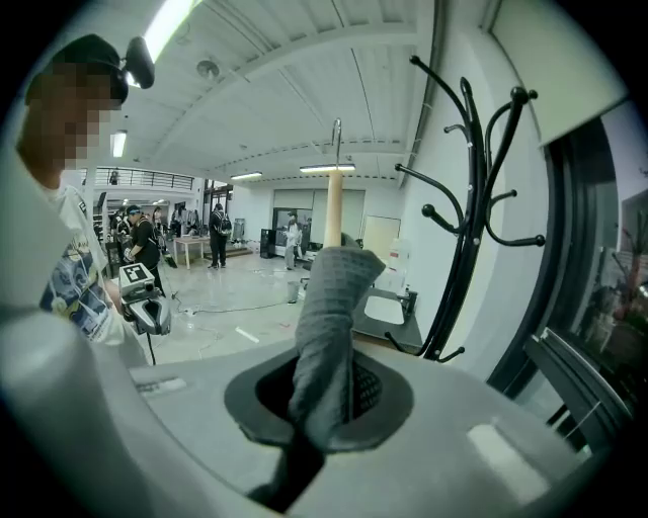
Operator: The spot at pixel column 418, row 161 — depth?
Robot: 1.925 m.
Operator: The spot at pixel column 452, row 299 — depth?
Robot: 0.245 m.
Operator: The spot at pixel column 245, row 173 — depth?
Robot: 3.605 m.
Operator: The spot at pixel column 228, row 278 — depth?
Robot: 3.004 m.
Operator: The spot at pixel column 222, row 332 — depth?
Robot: 1.496 m.
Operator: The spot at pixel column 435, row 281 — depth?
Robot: 0.846 m.
